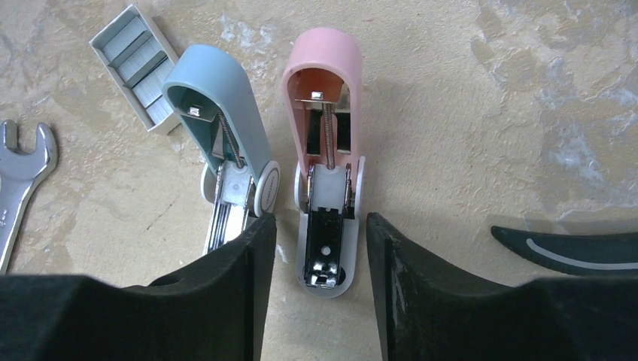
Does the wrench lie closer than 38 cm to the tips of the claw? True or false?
true
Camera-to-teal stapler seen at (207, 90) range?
Around 8.9 cm.
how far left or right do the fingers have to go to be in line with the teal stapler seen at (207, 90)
Roughly 3.0 cm left for the teal stapler seen at (207, 90).
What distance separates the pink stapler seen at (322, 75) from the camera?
Its depth is about 9.9 cm.
